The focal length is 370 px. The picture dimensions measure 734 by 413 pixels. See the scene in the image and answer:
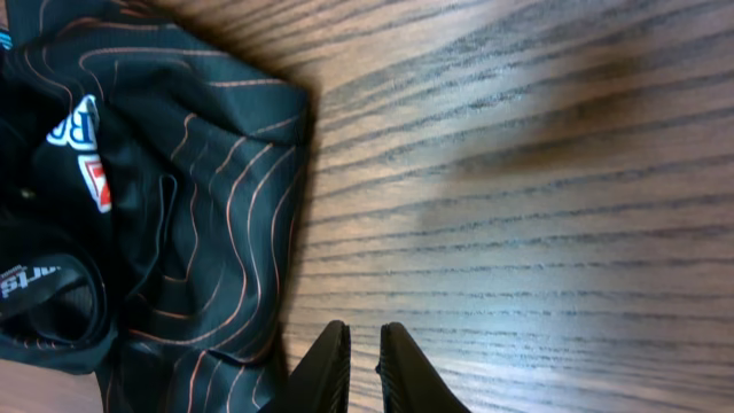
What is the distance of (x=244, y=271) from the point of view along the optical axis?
15.1cm

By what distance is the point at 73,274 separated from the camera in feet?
0.530

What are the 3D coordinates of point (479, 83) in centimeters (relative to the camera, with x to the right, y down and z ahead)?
(3.4, -3.5, 10.7)

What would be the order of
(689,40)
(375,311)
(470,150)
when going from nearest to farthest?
(689,40)
(470,150)
(375,311)

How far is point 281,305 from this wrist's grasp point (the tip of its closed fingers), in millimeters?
91

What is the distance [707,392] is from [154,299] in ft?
0.704

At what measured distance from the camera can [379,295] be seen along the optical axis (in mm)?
150

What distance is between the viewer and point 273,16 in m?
0.126

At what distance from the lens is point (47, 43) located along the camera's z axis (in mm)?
142

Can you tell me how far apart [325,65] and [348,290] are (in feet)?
0.290

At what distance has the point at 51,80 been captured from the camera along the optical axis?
15.1 centimetres

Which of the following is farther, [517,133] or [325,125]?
[325,125]

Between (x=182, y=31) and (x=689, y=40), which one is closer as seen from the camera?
(x=689, y=40)

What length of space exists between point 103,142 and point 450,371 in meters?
0.171

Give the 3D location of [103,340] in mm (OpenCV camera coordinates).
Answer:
(-125, 65, 177)

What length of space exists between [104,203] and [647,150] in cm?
19.7

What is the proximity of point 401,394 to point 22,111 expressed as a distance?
0.194 m

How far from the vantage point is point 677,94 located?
9.0 cm

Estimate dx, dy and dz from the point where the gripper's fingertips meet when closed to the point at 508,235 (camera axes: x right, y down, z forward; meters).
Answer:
(0.047, -0.025, 0.025)

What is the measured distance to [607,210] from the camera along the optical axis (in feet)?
0.346

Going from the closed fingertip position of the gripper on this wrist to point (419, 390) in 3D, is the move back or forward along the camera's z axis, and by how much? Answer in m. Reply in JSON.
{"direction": "back", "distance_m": 0.035}

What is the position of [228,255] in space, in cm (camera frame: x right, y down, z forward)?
(-5.5, 2.1, 15.3)

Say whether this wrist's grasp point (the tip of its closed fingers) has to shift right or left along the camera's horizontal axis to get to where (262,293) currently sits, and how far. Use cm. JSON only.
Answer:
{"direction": "left", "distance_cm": 4.2}

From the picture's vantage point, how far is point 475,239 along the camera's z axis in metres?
0.125

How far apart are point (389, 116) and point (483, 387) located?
0.110 metres

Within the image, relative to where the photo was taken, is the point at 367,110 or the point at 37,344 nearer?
the point at 367,110

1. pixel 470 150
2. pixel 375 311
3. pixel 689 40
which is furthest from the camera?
pixel 375 311
